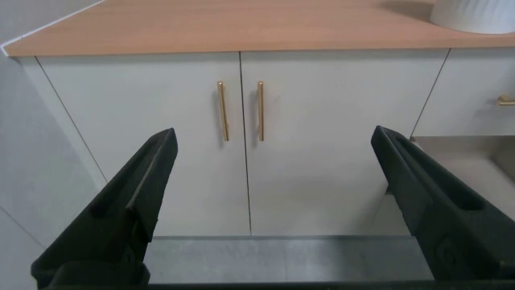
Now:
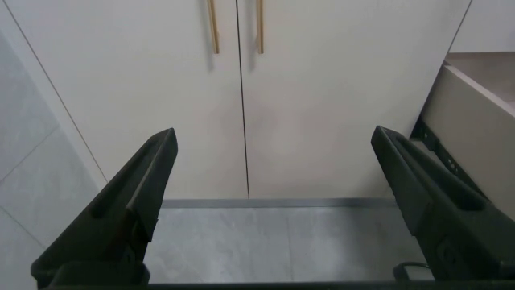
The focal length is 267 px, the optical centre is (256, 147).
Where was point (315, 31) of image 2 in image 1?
[305, 123]
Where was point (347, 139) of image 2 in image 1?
[334, 194]
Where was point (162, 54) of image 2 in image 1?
[182, 138]
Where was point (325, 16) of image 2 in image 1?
[313, 114]
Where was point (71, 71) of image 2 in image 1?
[107, 148]
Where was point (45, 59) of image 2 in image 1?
[87, 140]
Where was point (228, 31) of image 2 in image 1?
[236, 123]
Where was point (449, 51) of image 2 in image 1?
[413, 135]
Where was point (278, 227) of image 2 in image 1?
[276, 258]
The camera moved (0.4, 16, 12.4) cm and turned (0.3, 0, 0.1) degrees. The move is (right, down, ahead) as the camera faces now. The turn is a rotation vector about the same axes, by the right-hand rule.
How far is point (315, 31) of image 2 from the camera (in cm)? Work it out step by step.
Match in image 1: (305, 123)
Lens distortion: small
With the camera's turn undone = (305, 123) rotated by (-0.3, 0, -0.1) degrees = (305, 124)
Shift in y = 124 - 31 = 93 px
Pixels from centre = 124 - 147 = -23 px
Depth = (focal length * move down - pixels from centre * move ahead) / shift = (267 * 16 - (-23) * 12.4) / 93 = (4272 - (-285.2)) / 93 = 4557.2 / 93 = 49.0 cm
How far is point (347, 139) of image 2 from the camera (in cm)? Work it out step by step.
Match in image 1: (334, 194)
Lens distortion: small
With the camera's turn undone = (334, 194) rotated by (-0.3, 0, -0.1) degrees = (334, 195)
Shift in y = 195 - 139 = 56 px
Pixels from centre = 195 - 147 = 48 px
Depth = (focal length * move down - pixels from centre * move ahead) / shift = (267 * 16 - 48 * 12.4) / 56 = (4272 - 595.2) / 56 = 3676.8 / 56 = 65.7 cm
